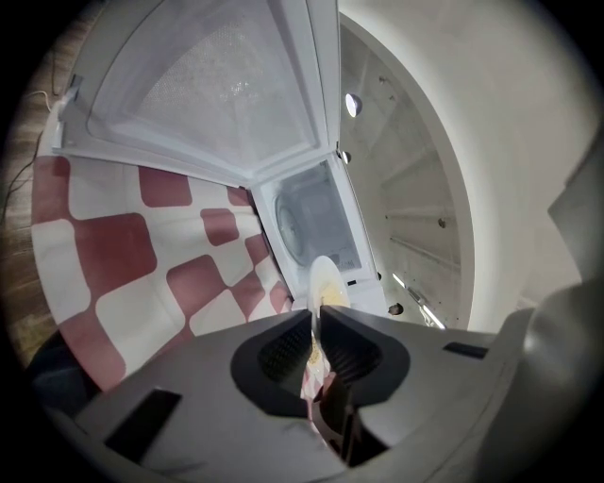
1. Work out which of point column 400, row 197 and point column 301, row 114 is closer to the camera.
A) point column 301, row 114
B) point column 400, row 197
A
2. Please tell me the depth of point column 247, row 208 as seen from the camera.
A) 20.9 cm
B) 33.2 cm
B
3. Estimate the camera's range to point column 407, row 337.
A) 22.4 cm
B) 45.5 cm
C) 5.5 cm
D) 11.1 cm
C
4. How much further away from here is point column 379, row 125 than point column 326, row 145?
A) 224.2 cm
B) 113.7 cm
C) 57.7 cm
A
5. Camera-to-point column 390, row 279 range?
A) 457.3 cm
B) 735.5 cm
A
